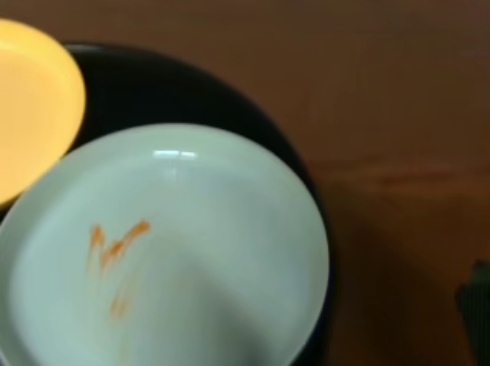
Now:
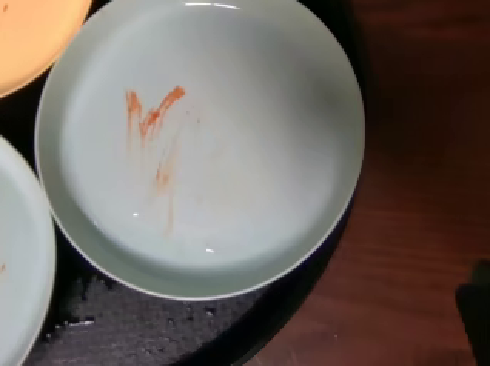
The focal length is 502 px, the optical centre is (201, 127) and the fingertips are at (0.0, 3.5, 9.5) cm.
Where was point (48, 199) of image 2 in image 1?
out of view
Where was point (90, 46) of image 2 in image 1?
[61, 183]
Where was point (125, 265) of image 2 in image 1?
out of view
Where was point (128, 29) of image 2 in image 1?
[101, 171]
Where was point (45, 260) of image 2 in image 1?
out of view
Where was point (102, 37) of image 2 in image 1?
[75, 176]
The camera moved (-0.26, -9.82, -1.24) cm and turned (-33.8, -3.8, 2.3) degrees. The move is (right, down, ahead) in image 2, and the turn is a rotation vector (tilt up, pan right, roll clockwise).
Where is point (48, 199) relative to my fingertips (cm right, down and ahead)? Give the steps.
Match in image 1: out of view, so can't triangulate
Estimated depth ≈ 27.9 cm
Right of the camera = (x - centre x) * depth / focal length = (48 - 201) * 27.9 / 502 = -8.5 cm
Down from the camera = (y - centre y) * depth / focal length = (199 - 127) * 27.9 / 502 = 4.0 cm
Offset = (right, down, depth) - fingertips = (-8.5, 4.0, 27.9) - (0.0, 3.5, 9.5) = (-8.5, 0.5, 18.4) cm
Is that point where the fingertips would close? no
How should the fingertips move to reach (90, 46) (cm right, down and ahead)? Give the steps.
Match in image 1: (61, 183)
Lens distortion: small
Corrected for the turn = (61, 183) rotated by (33.8, 3.8, -2.3) degrees = (79, -126)
Disparity in y = -126 - 46 = -172 px
Pixels from centre = -126 - 127 = -253 px
Depth = (focal length * move down - pixels from centre * move ahead) / disparity = (502 * (-9.82) - (-253) * (-1.24)) / (-172) = (-4929.64 - 313.72) / (-172) = -5243.36 / (-172) = 30.5 cm
Right of the camera = (x - centre x) * depth / focal length = (90 - 201) * 30.5 / 502 = -6.7 cm
Down from the camera = (y - centre y) * depth / focal length = (46 - 127) * 30.5 / 502 = -4.9 cm
Offset = (right, down, depth) - fingertips = (-6.7, -4.9, 30.5) - (0.0, 3.5, 9.5) = (-6.7, -8.4, 21.0) cm
Is that point where the fingertips would close? no
